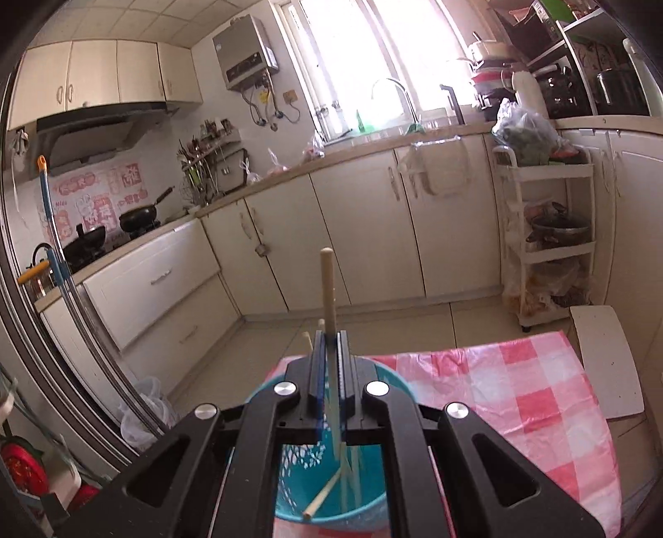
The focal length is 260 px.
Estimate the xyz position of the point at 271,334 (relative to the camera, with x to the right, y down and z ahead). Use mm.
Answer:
(-339, 323, 1387)

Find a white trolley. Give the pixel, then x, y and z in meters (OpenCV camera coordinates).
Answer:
[546, 244], at (0.730, -0.110, 0.629)

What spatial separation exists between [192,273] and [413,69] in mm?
1755

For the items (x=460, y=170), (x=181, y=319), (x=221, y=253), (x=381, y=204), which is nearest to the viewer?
(x=460, y=170)

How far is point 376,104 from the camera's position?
1.283m

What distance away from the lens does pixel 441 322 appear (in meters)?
1.037

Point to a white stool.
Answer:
(605, 360)

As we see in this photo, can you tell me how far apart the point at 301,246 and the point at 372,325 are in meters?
0.506

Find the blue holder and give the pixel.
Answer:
(327,492)

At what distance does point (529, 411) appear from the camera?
20.2 cm

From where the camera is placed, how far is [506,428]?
202 mm

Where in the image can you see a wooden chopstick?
(327, 285)

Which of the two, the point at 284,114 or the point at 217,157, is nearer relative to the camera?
the point at 284,114

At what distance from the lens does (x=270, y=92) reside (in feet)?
4.342

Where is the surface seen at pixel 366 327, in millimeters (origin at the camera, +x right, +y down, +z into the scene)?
(167, 239, 1189)

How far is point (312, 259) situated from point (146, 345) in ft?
2.968

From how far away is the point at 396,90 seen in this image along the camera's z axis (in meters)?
1.199

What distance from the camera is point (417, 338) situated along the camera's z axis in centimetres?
100.7

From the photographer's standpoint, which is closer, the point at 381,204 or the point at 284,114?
the point at 381,204

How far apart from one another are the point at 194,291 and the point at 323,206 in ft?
2.666

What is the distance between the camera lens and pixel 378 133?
4.412 feet
